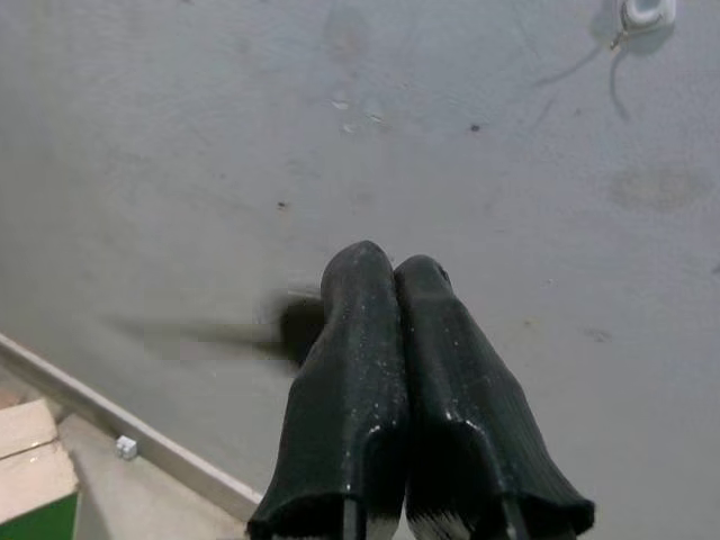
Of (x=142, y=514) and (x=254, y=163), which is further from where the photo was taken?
(x=142, y=514)

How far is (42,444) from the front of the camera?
732 mm

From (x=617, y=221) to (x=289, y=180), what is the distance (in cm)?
37.4

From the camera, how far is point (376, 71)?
0.491 metres

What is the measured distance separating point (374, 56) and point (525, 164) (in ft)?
0.648

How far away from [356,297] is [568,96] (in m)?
0.446

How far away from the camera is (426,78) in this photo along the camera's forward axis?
1.561ft

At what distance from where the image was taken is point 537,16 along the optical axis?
421 millimetres

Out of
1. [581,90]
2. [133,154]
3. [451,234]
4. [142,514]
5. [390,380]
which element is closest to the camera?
[390,380]

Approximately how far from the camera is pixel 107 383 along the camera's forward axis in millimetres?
880

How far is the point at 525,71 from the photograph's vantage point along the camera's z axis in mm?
441

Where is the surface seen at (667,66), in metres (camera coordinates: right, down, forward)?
(0.270, -0.176, 0.401)

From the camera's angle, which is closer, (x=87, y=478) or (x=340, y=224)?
(x=340, y=224)

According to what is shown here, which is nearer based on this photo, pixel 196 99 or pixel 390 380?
pixel 390 380

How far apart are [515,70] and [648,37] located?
11.1 cm

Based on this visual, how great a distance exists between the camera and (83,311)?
0.841 m

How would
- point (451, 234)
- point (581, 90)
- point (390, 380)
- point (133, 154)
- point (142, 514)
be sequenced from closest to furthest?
point (390, 380) → point (581, 90) → point (451, 234) → point (133, 154) → point (142, 514)

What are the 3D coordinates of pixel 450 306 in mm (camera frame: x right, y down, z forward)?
(14, 6, 73)

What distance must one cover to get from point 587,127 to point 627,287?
0.566 feet

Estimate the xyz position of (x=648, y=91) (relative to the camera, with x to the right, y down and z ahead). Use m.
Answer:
(0.261, -0.159, 0.413)

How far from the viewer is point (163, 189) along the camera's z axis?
26.12 inches

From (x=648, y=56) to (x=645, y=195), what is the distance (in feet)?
0.411

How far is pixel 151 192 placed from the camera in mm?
678
